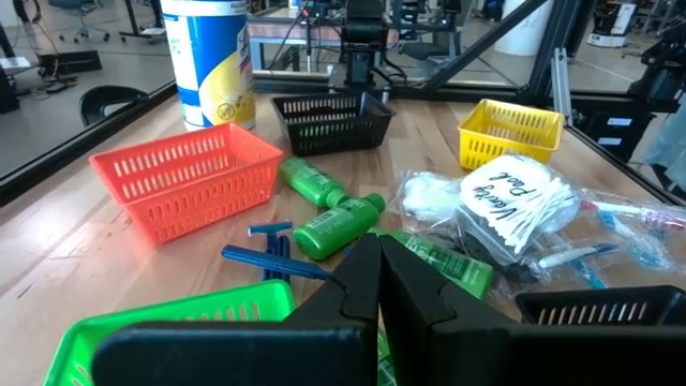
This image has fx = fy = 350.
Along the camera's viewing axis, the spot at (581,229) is 34.5 centimeters out.
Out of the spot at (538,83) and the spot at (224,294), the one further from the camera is the spot at (538,83).
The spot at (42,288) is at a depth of 26.8 centimeters.
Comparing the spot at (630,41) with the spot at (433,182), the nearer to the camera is the spot at (433,182).
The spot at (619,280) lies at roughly 29.4 centimeters from the camera.
